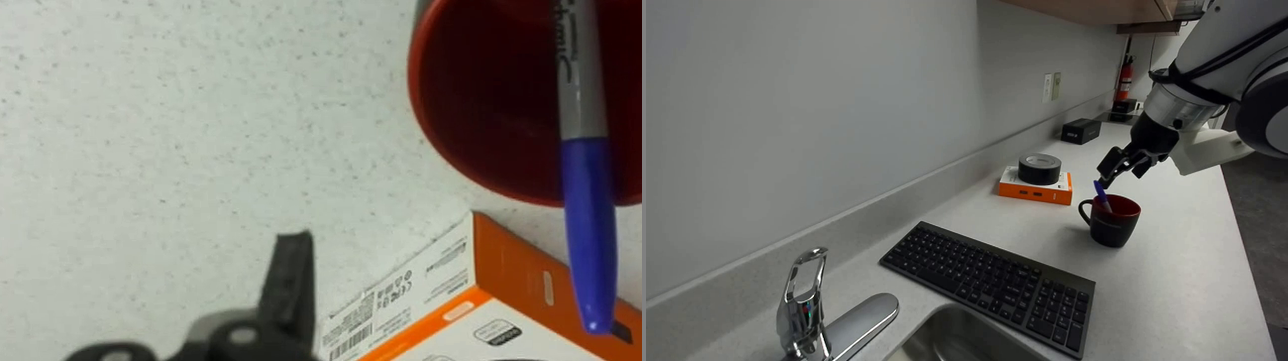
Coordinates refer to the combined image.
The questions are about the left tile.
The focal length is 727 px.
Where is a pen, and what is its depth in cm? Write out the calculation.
Location: (591, 237)
Opposite edges: (559, 132), (607, 128)
Size in the image = √((607 − 559)² + (132 − 128)²) = 48 px
Actual size ≈ 1.2 cm
Depth = focal length × actual size / size in the image = 727 × 1.2 / 48 = 18.2 cm
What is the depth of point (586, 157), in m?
0.189
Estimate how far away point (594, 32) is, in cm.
19.5
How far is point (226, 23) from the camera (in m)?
0.280
